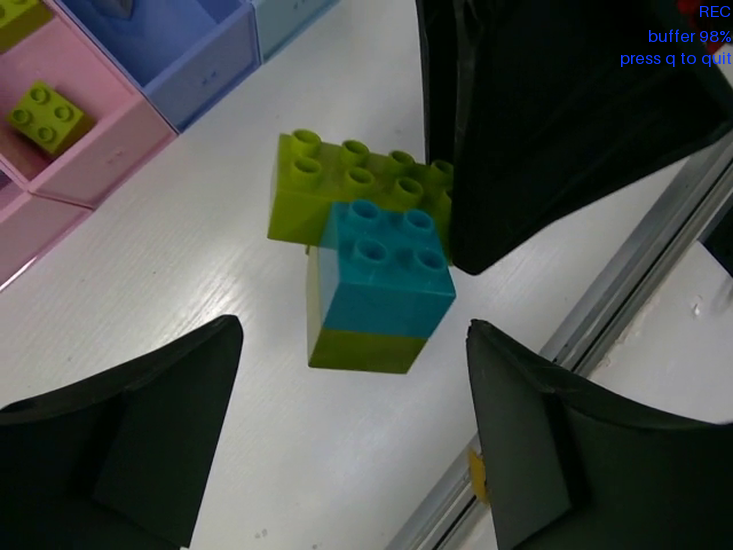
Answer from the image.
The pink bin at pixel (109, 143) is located 185mm from the end effector's fingertips.
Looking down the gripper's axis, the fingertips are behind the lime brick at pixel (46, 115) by 164mm.
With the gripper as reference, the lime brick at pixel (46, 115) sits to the left.
